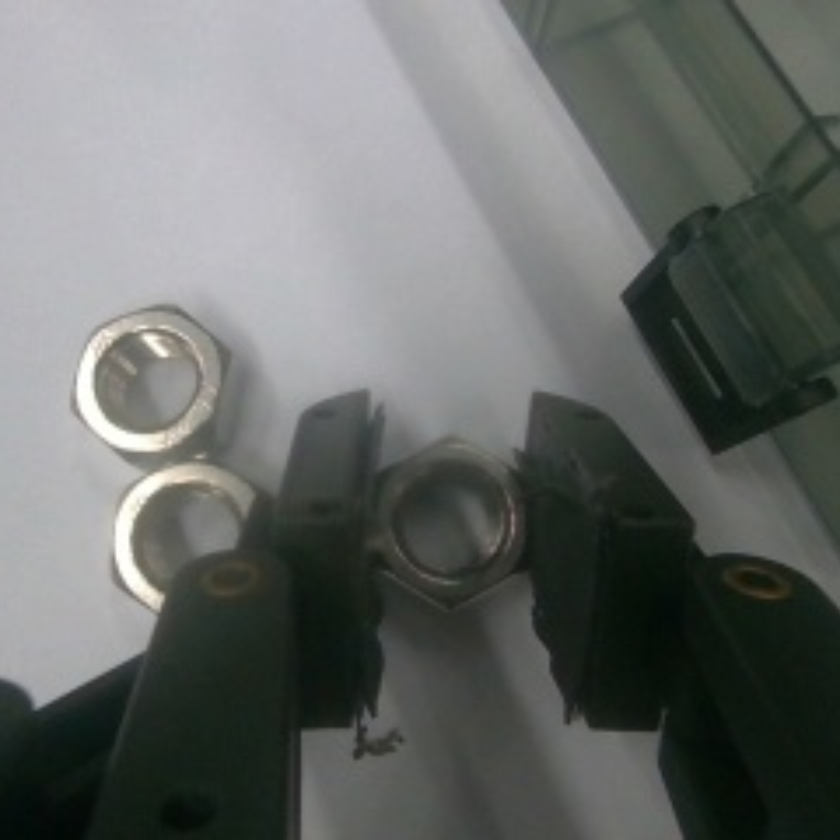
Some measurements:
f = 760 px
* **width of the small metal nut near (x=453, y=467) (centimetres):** 2
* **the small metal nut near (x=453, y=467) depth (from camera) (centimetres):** 9
